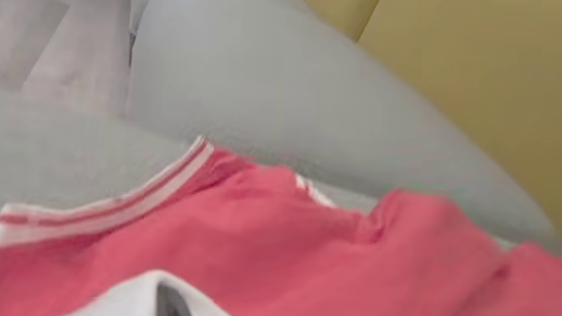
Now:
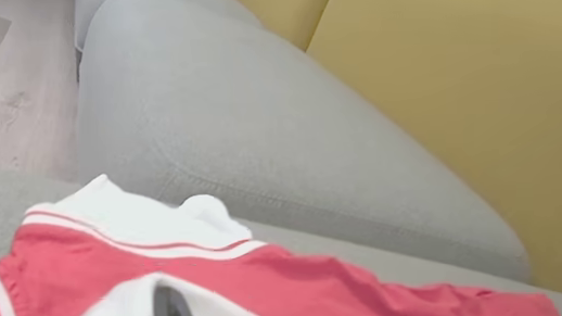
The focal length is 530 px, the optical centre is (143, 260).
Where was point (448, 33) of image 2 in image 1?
[498, 24]
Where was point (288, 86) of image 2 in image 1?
[331, 67]
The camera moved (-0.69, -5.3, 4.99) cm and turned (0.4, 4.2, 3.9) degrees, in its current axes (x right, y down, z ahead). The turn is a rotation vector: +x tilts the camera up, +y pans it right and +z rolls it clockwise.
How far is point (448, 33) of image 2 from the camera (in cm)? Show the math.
Match in image 1: (498, 24)
Lens distortion: too large to triangulate
Depth by eye ≈ 99.3 cm
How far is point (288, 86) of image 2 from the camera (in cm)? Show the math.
Match in image 1: (331, 67)
Lens distortion: small
Without the rotation = (331, 67) rotated by (-0.4, -4.2, -3.9) degrees = (275, 65)
Shift in y = 65 − 86 = -21 px
Pixels from centre = 65 − 260 = -195 px
Depth = (focal length × move down − pixels from centre × move ahead) / shift = (530 × (-5.3) − (-195) × 4.99) / (-21) = (-2809 − (-973.05)) / (-21) = -1835.95 / (-21) = 87.4 cm
